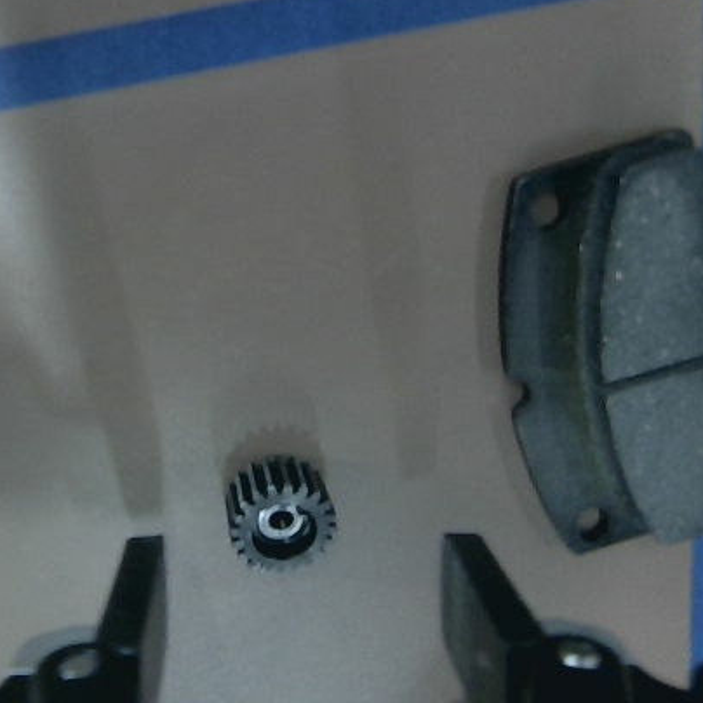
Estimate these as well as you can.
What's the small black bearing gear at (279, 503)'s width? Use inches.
0.8 in
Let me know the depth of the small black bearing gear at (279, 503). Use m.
0.160 m
